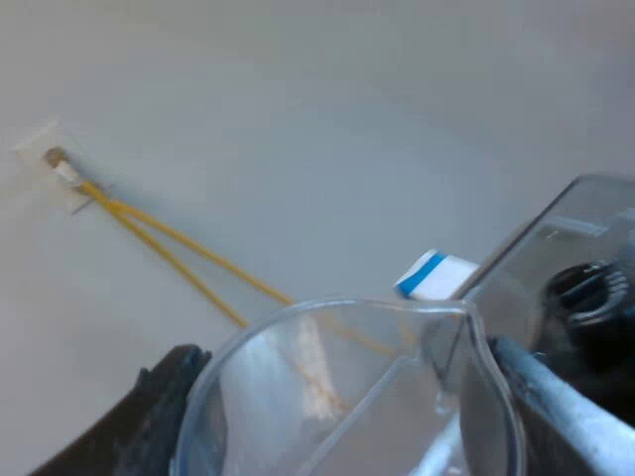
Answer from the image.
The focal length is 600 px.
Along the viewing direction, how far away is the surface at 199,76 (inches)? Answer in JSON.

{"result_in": 36.0}

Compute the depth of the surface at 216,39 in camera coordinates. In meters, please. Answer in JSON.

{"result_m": 0.911}

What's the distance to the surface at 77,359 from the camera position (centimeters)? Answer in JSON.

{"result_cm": 92.6}

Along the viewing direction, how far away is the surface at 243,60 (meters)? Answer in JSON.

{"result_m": 0.940}

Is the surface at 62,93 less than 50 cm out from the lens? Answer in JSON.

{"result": false}

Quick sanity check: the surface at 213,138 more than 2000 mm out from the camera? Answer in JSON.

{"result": false}

